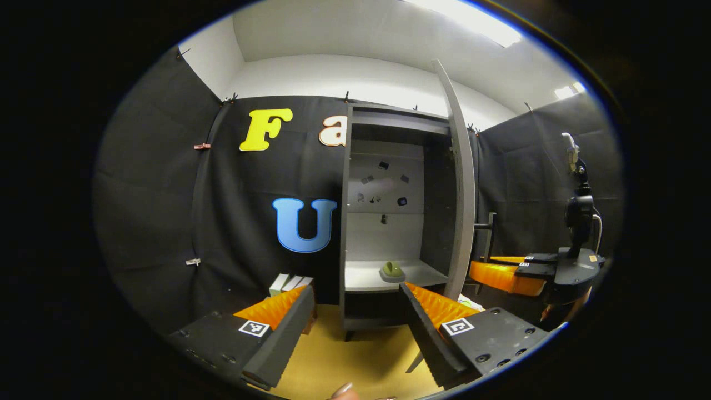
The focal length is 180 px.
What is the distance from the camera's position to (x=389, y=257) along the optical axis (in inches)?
30.14

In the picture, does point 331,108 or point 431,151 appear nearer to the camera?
point 431,151

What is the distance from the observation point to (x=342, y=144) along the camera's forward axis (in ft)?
3.112

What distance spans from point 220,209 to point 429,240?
3.434 feet

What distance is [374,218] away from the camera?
777mm

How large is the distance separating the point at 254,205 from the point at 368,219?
0.590 metres

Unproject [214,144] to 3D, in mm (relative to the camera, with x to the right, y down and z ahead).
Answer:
(-806, -379, 739)

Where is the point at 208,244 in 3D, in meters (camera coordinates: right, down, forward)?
(-0.788, 0.261, 0.701)

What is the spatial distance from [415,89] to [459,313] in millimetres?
1602

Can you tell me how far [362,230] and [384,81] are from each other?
4.115 feet

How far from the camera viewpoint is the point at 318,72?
0.967 metres

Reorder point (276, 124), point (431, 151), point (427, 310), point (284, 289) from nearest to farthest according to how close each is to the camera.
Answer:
point (427, 310) < point (284, 289) < point (431, 151) < point (276, 124)

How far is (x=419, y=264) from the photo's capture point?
2.259 feet

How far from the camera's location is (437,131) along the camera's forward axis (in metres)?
0.539

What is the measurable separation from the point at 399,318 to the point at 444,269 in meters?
0.266

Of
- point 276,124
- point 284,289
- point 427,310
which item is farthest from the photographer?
point 276,124

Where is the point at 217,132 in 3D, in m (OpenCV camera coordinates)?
(-0.807, -0.471, 0.744)

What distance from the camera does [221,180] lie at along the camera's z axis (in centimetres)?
76.3

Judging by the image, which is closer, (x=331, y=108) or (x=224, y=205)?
(x=224, y=205)

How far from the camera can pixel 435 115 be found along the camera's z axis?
20.42 inches

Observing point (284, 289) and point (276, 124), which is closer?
point (284, 289)

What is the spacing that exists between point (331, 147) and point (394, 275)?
78.2 centimetres

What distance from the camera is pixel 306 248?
871mm
